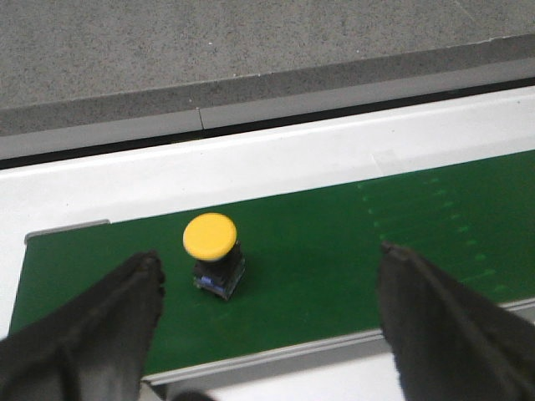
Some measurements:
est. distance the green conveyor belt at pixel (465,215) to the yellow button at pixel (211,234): 24.3 cm.
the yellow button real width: 3.6 cm.
